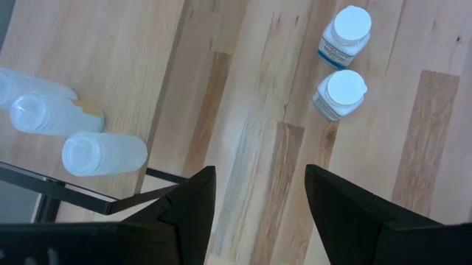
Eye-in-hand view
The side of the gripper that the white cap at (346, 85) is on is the right.
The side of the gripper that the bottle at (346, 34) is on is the right.
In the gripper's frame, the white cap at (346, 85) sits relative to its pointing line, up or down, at 1.8 cm up.
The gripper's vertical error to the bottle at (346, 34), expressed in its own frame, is 7.1 cm up.
